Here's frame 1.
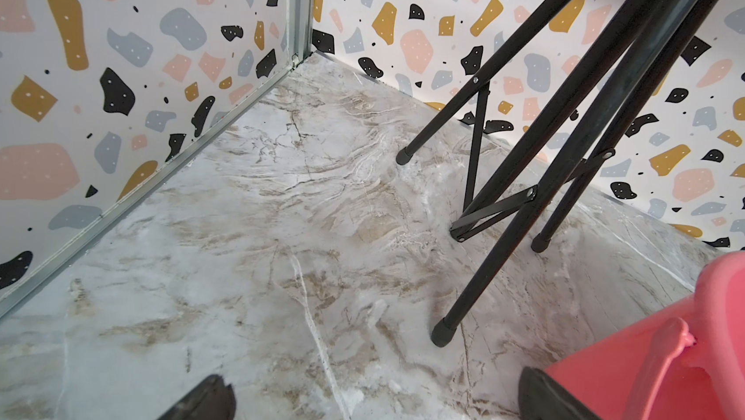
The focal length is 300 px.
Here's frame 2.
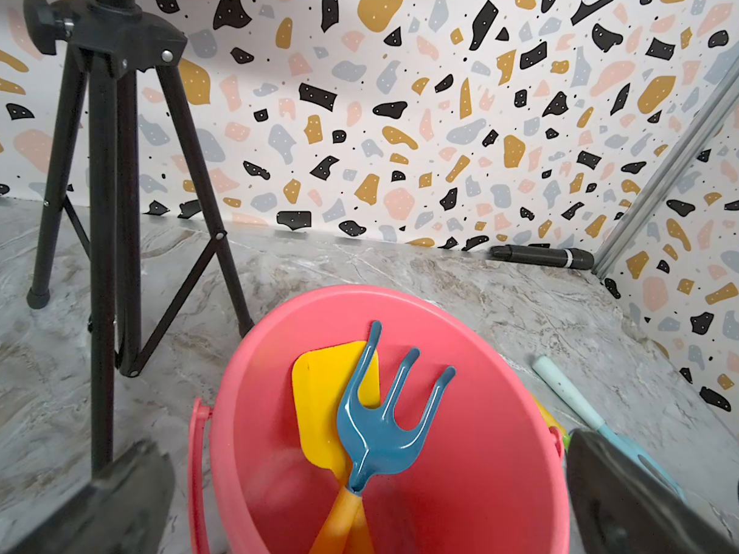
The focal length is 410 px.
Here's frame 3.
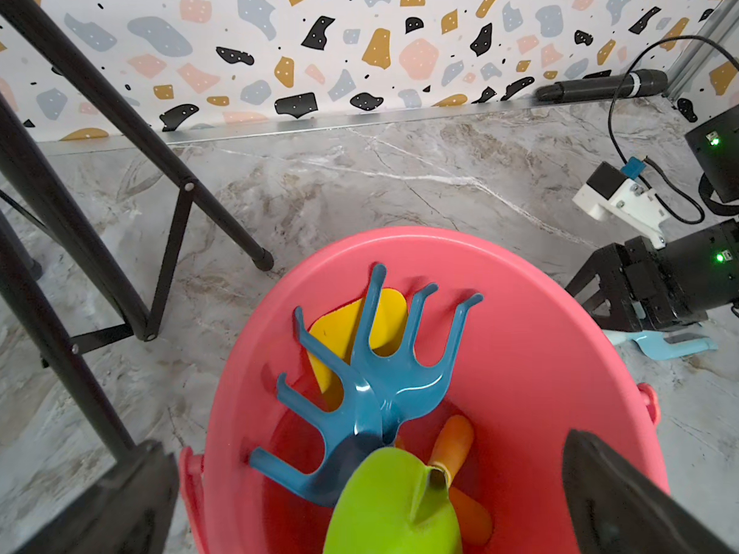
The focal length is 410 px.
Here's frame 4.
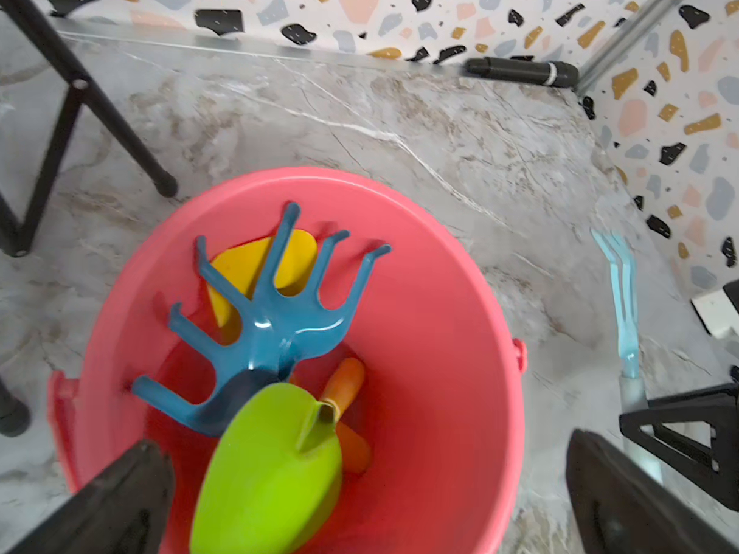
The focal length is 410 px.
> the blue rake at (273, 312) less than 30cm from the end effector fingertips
Yes.
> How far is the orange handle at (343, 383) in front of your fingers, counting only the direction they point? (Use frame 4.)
16.7cm.
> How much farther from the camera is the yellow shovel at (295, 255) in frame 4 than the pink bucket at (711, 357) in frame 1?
13.6cm.
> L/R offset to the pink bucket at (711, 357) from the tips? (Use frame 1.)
Right: 14.9cm.
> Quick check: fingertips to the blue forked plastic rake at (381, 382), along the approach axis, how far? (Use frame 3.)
12.8cm.
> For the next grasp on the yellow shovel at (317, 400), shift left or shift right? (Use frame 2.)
Left.
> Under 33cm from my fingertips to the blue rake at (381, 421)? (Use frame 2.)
Yes.
